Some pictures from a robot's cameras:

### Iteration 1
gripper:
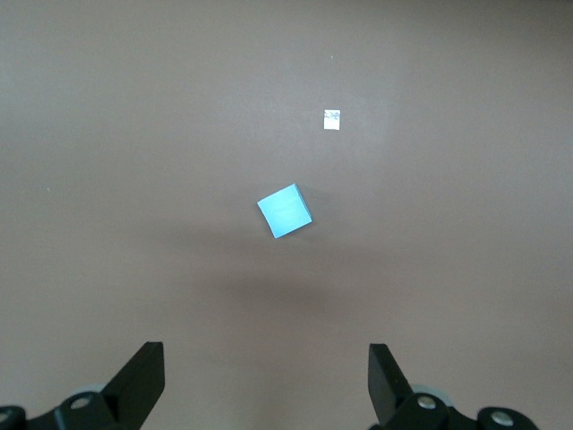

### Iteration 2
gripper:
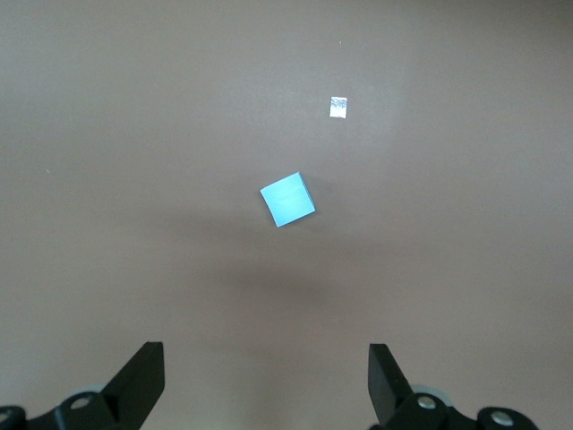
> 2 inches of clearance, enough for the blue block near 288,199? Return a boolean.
False
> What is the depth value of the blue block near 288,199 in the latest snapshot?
About 19.9 inches.
